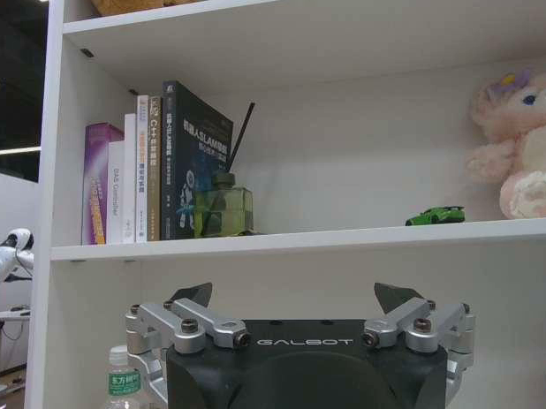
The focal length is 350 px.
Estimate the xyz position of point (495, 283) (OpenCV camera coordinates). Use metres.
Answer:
(0.385, 0.136, 0.593)

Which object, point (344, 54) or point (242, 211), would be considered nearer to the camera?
point (242, 211)

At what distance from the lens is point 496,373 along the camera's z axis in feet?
1.876

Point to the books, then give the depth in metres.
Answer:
[155, 169], 0.531 metres

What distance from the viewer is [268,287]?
65.6cm

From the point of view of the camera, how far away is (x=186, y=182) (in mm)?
557

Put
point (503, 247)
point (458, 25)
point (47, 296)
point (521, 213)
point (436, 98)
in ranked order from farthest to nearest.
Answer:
point (436, 98), point (503, 247), point (458, 25), point (47, 296), point (521, 213)

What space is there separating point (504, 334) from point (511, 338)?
0.49 inches

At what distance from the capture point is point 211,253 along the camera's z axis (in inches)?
18.11

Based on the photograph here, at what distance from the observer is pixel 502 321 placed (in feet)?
1.910

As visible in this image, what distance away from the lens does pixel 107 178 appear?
550mm

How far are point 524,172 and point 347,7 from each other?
338mm

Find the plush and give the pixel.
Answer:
(519, 142)

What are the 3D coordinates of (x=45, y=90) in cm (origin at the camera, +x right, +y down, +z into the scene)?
(-34.7, -17.4, 52.9)

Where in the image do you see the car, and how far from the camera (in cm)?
[436, 215], 42.4 cm

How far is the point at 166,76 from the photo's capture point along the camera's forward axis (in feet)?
2.174

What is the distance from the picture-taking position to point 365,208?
2.140 ft

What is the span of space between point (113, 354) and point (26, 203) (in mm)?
4355

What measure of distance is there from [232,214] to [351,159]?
10.37 inches

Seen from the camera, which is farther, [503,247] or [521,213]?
[503,247]
